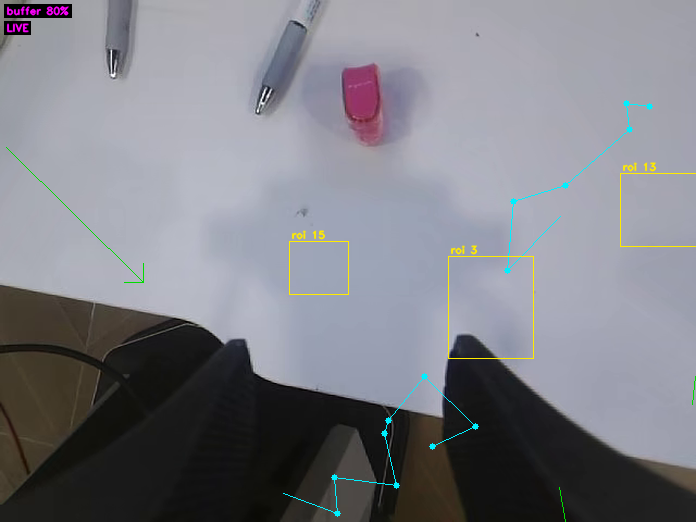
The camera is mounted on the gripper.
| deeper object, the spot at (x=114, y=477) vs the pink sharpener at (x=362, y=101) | The pink sharpener at (x=362, y=101) |
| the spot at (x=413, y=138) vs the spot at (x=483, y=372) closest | The spot at (x=483, y=372) |
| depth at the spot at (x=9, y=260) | 327 mm |
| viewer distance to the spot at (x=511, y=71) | 297 mm |
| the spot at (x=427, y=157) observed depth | 299 mm |
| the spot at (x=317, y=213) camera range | 305 mm |
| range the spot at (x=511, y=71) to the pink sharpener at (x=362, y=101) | 90 mm |
